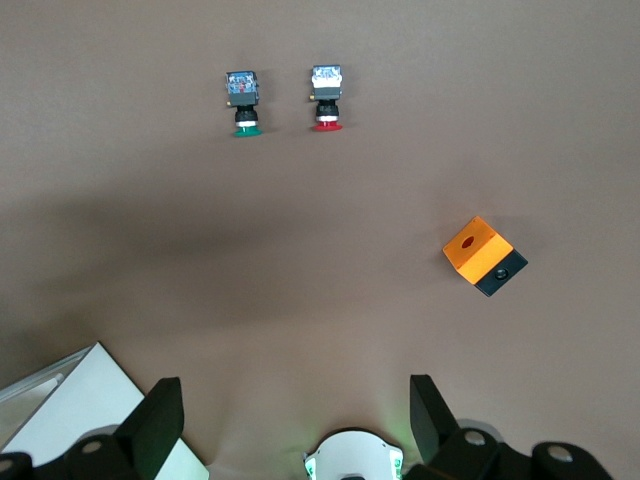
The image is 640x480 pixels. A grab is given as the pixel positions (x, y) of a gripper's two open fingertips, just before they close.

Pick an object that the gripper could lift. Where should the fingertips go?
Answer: [[302, 98], [347, 97]]

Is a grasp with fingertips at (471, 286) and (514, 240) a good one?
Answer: Yes

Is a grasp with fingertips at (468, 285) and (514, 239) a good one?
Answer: Yes

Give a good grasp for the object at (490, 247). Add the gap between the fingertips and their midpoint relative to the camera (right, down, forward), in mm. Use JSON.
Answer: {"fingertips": [[463, 281], [509, 235]], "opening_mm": 88, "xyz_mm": [229, 24, 541]}

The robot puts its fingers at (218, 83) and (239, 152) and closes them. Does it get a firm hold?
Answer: No

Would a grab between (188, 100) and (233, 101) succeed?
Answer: No

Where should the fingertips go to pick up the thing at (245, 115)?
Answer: [[223, 104], [268, 101]]

